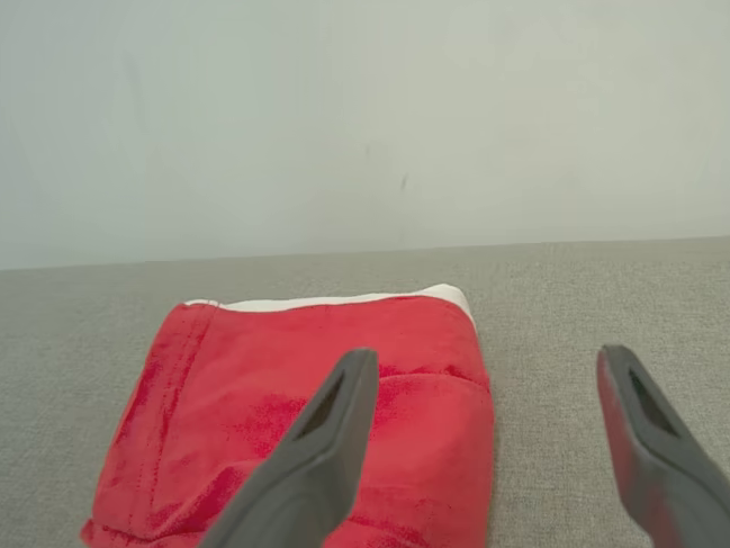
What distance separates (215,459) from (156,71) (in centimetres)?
54.8

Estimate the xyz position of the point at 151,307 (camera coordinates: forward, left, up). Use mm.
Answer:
(451, 152, -27)

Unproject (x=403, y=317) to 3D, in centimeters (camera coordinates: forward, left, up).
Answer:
(28.1, -1.9, -2.2)

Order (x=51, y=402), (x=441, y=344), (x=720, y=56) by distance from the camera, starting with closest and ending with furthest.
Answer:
(x=441, y=344) → (x=51, y=402) → (x=720, y=56)

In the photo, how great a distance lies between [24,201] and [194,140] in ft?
0.863

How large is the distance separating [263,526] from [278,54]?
1.980 ft

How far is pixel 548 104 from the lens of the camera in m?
0.549

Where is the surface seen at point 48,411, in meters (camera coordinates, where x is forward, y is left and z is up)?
(0.353, 0.177, -0.080)

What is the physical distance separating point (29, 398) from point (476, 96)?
0.448 metres

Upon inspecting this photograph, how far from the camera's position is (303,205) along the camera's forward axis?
2.254 ft

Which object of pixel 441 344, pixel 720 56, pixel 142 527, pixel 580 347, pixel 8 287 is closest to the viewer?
pixel 142 527

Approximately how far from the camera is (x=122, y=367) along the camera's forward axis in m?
0.378

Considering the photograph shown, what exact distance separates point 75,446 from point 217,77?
44.1cm

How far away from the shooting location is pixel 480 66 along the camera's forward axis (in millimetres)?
557

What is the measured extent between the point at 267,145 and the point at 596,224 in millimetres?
374

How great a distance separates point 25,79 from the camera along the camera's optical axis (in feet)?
2.367

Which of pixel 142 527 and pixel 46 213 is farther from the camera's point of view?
pixel 46 213

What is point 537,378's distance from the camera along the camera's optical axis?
27.6 cm

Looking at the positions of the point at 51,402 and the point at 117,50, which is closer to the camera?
the point at 51,402

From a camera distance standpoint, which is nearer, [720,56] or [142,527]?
[142,527]

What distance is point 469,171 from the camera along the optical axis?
1.985ft

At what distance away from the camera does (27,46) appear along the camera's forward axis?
702 millimetres

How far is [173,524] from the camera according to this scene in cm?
20.0
